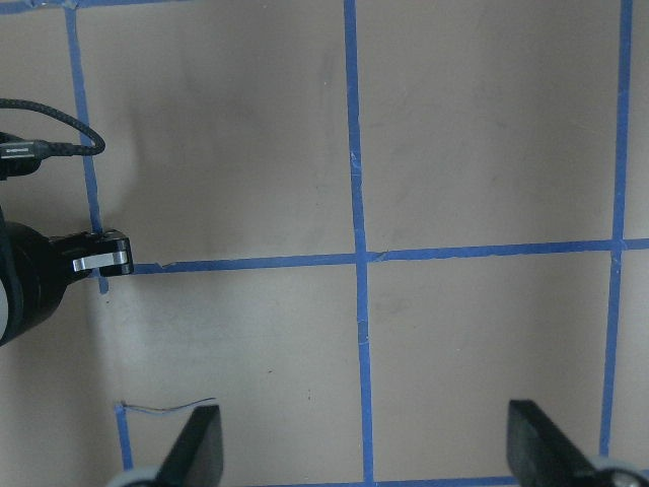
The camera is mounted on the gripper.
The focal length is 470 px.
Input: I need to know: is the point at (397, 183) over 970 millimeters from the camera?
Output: nope
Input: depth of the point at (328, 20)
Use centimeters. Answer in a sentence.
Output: The camera sees the point at (328, 20) at a depth of 40.9 centimeters.
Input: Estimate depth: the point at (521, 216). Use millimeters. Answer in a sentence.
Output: Seen from the camera, the point at (521, 216) lies at a depth of 435 millimeters.
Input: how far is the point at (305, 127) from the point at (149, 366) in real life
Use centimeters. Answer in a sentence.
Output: Going straight from the point at (149, 366) to the point at (305, 127) covers 27.8 centimeters.
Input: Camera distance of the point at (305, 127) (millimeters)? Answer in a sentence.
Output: From the lens, the point at (305, 127) is about 425 millimeters away.
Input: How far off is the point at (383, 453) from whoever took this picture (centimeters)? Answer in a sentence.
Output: The point at (383, 453) sits 47.9 centimeters from the camera.
